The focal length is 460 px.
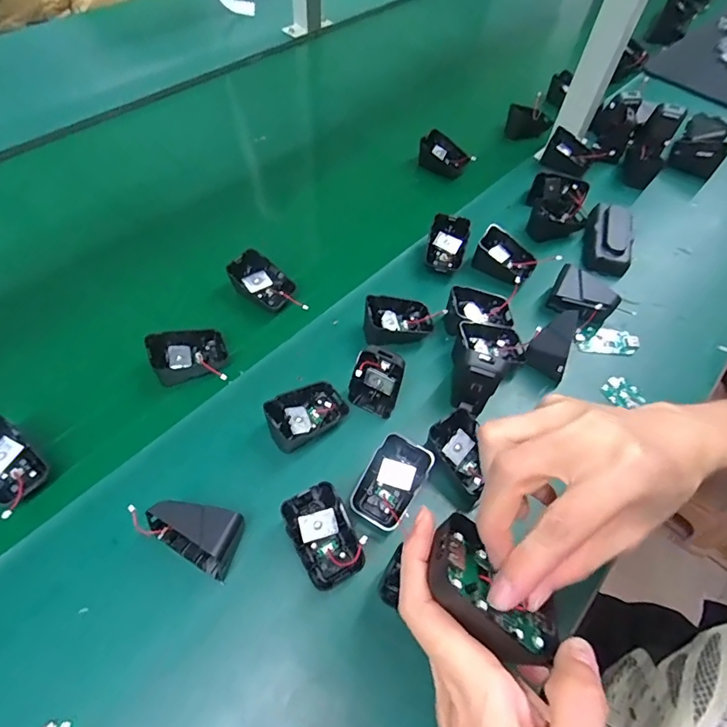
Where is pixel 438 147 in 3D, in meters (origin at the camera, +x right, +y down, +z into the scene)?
(0.106, -0.306, 0.655)

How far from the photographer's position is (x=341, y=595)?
14.13 inches

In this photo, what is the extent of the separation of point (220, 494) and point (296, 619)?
0.373 feet

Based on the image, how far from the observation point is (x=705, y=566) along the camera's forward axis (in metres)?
1.12

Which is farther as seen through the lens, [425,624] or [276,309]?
[276,309]

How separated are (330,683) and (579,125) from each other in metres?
0.79

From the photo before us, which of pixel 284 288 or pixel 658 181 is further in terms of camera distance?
pixel 658 181

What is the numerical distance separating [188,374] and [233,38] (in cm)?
83.1

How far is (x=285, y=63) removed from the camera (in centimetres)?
93.1

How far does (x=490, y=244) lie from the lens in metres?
0.54

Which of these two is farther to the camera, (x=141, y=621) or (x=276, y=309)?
(x=276, y=309)

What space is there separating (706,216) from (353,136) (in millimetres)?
767

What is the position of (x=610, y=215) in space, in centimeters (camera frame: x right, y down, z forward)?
(30.9, -18.5, 58.1)

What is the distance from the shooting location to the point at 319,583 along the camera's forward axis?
34.0cm

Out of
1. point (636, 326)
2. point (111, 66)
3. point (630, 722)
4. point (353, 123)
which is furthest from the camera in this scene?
point (353, 123)

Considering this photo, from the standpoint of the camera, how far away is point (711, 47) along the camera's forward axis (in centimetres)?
92.9

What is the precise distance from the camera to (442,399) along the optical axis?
0.45 meters

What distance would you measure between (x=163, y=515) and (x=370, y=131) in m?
1.04

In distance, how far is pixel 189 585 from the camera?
0.34 m

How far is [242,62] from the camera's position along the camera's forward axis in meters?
0.90

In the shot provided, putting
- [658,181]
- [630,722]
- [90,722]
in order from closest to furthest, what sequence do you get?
[630,722] < [90,722] < [658,181]

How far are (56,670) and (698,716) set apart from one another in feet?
1.26

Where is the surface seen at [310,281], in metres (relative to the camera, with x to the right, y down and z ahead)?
(-0.156, -0.240, 1.363)
